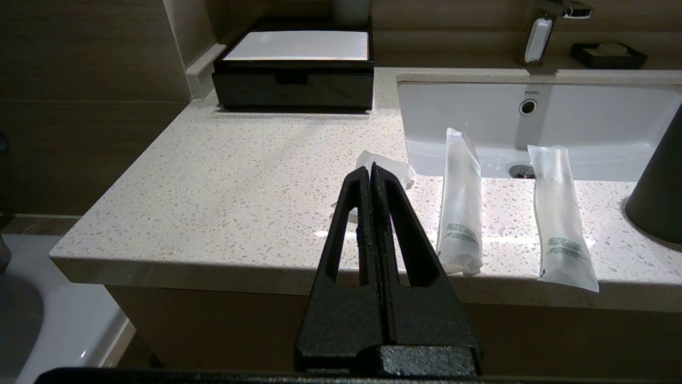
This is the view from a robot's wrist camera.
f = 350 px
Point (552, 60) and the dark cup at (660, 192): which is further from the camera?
point (552, 60)
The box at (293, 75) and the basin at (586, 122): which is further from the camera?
basin
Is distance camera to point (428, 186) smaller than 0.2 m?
no
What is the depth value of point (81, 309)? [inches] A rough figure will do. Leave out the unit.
20
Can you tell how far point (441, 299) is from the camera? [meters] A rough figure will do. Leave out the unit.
0.08
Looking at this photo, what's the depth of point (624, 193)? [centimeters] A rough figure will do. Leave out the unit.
34
